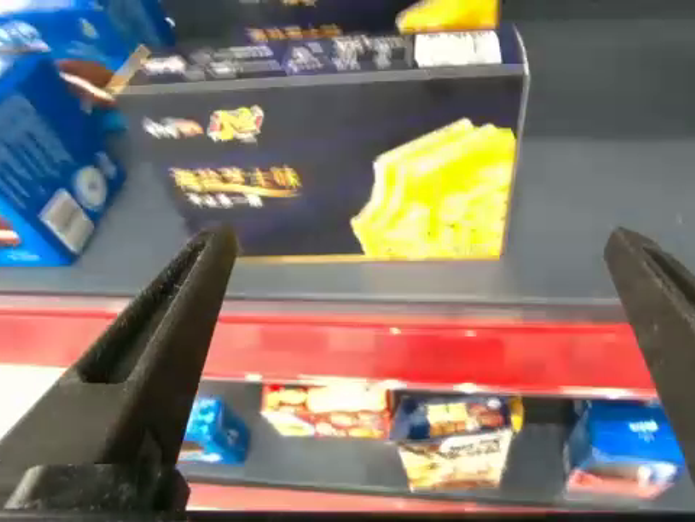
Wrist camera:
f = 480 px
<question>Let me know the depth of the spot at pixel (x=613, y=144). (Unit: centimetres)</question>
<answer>26.2 centimetres</answer>
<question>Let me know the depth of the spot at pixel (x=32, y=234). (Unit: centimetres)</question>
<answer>23.6 centimetres</answer>
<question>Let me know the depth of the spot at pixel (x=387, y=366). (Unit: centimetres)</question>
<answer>21.1 centimetres</answer>
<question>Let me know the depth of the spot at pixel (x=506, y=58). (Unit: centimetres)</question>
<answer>16.1 centimetres</answer>
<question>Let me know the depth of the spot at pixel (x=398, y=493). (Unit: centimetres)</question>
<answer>54.6 centimetres</answer>
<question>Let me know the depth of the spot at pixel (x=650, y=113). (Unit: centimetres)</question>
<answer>27.7 centimetres</answer>
